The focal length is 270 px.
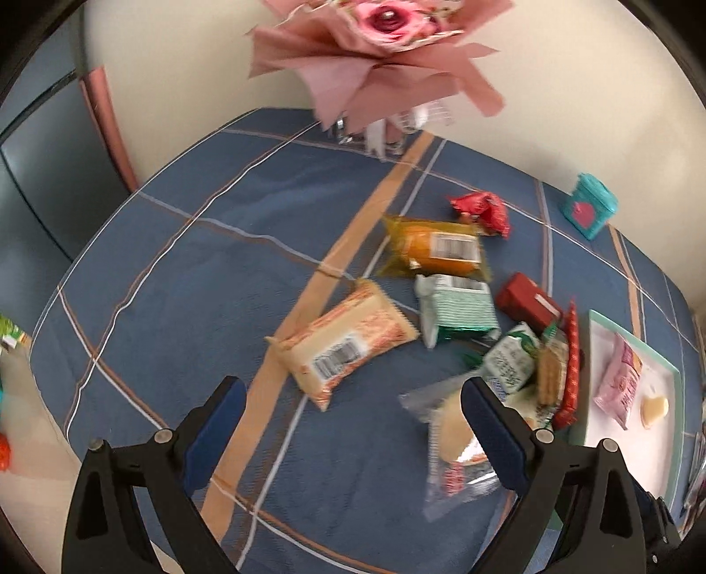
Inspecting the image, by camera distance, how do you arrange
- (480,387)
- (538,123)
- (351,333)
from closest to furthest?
(480,387) < (351,333) < (538,123)

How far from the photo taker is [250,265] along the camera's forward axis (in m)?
0.26

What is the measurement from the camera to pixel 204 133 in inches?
24.06

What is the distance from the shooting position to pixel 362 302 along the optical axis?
0.20 metres

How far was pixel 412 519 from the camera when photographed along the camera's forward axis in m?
0.15

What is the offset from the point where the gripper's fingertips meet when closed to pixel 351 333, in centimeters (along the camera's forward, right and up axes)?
(5.7, 0.0, 1.4)

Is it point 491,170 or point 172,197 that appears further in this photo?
point 491,170

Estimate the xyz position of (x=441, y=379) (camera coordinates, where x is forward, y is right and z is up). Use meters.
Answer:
(0.206, 0.073, -0.062)

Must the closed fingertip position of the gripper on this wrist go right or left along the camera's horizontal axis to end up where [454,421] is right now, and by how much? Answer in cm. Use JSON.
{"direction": "right", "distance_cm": 6.6}

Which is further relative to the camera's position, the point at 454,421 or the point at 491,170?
the point at 491,170

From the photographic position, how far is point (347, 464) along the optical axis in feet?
0.56

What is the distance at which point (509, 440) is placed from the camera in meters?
0.07

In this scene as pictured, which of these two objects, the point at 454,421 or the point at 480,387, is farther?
the point at 454,421

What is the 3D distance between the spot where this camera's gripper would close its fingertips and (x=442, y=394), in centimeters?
7.5

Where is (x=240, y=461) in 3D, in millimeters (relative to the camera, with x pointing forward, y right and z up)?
(166, -83, -118)

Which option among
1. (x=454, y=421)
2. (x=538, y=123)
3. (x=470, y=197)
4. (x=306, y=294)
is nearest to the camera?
(x=454, y=421)

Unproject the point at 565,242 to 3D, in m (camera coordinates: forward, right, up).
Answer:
(0.300, 0.314, 0.090)

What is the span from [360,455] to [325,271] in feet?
0.54

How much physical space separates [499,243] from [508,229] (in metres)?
0.02

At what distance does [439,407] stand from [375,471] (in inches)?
2.67

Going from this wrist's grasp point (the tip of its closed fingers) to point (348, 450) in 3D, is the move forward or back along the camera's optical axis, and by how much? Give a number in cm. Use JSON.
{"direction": "forward", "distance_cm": 4.7}

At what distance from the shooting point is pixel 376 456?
0.17m

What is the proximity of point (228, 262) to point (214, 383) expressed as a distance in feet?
0.41

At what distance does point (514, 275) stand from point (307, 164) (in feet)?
1.01

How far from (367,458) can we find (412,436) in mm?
38

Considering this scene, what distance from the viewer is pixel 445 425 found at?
15.4 centimetres

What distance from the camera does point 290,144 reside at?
38.9cm
